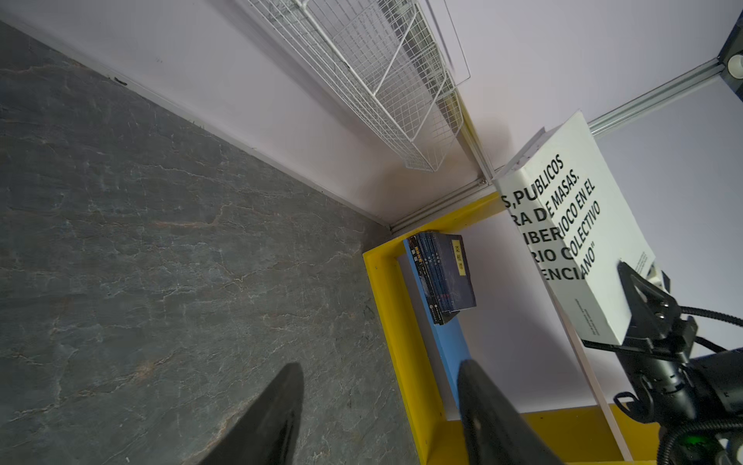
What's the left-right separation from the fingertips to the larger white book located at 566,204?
Around 211 mm to the right.
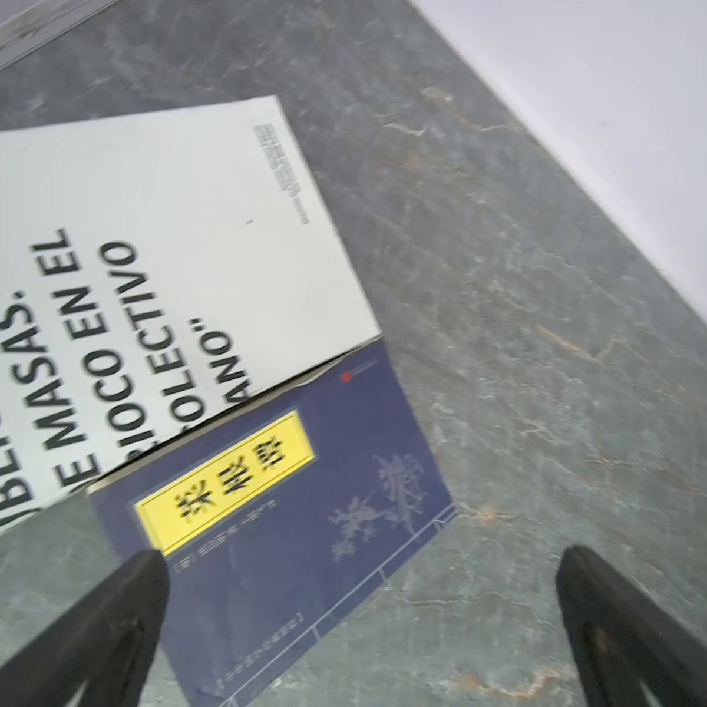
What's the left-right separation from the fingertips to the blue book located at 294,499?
Around 33 mm to the left.
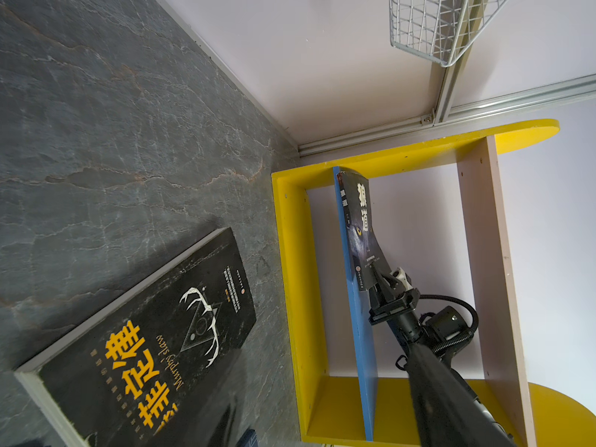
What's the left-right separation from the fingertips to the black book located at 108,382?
Around 156 mm to the left.
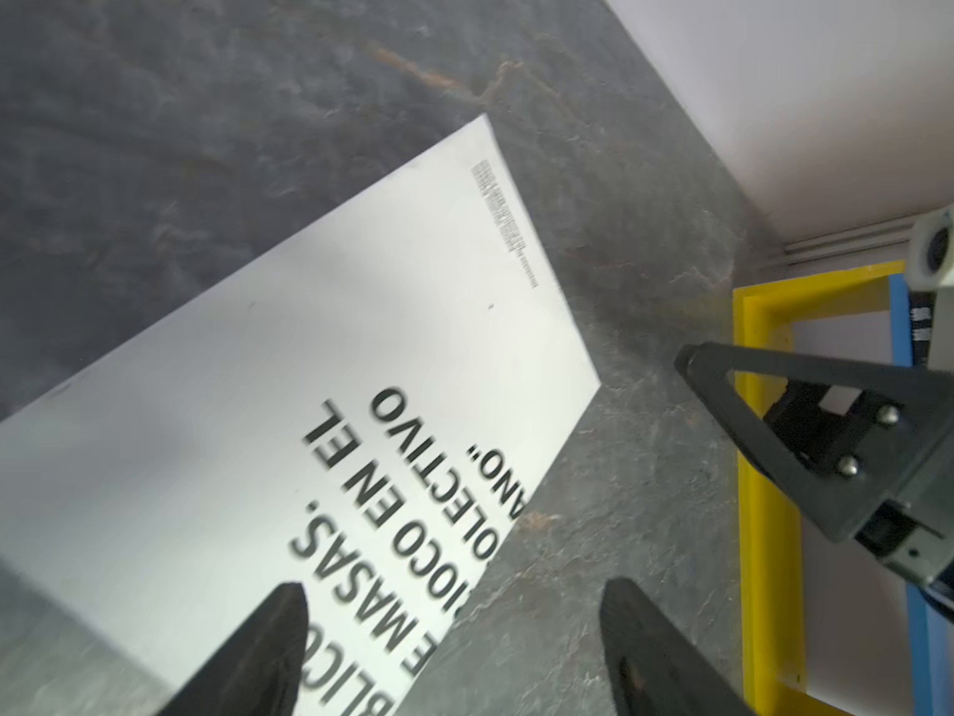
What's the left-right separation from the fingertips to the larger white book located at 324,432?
Around 50 mm to the left.
